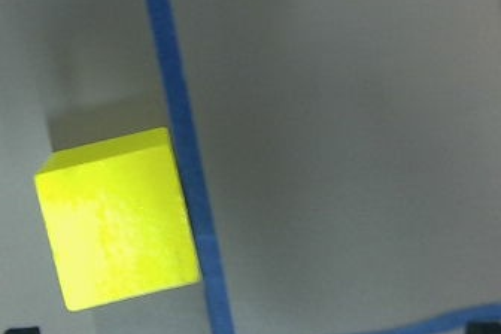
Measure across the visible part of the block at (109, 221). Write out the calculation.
Actual size ~ 5.0 cm
Opposite edges: (48, 236), (186, 203)
Size in the image = sqrt((186 - 48)**2 + (236 - 203)**2) = 142 px
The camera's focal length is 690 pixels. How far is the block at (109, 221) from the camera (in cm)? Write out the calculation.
Depth = focal length * actual size / size in the image = 690 * 5.0 / 142 = 24.3 cm
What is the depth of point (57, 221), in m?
0.24
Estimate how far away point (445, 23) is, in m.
0.30
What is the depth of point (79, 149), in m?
0.28
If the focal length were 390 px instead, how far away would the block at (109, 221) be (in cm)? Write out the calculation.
Depth = focal length * actual size / size in the image = 390 * 5.0 / 142 = 13.7 cm
